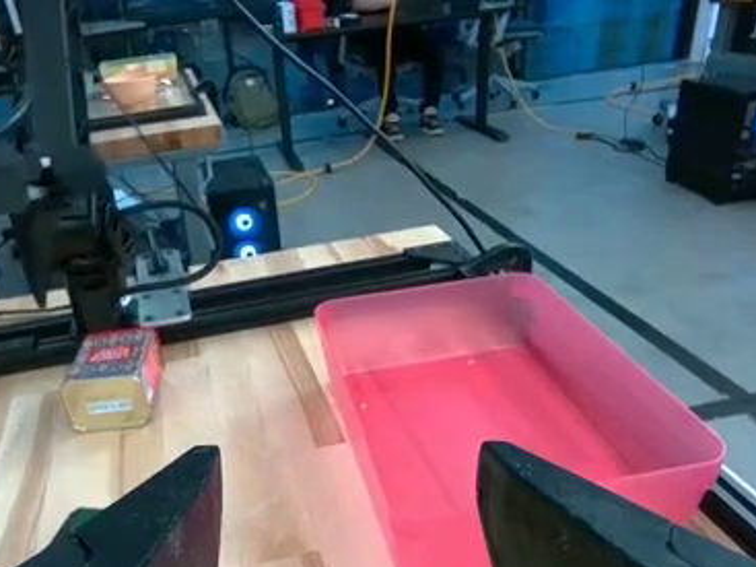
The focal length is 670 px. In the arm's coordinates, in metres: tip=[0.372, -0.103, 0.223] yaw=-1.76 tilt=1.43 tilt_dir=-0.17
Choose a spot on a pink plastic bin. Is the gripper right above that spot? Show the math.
Pink plastic bin: pixel (520, 421)
Where the gripper would land: below the picture
Offset right in the picture: about 0.127 m
Offset up in the picture: about 0.354 m
Picture right, in the arm's axes = (cos(yaw), sin(yaw)) = (cos(-1.76), sin(-1.76)) = (-0.188, -0.982)
Picture up, in the arm's axes = (-sin(yaw), cos(yaw)) = (0.982, -0.188)
Move = offset right * picture right + offset up * picture up = 0.127 * (-0.188, -0.982) + 0.354 * (0.982, -0.188) = (0.324, -0.191) m
Target = tip + move = (0.372, -0.103) + (0.324, -0.191) = (0.696, -0.294) m
Length of the move = sqrt(0.324^2 + (-0.191)^2) = 0.376 m
Lined up (within 0.02 m)? 0.376 >= 0.02, so no
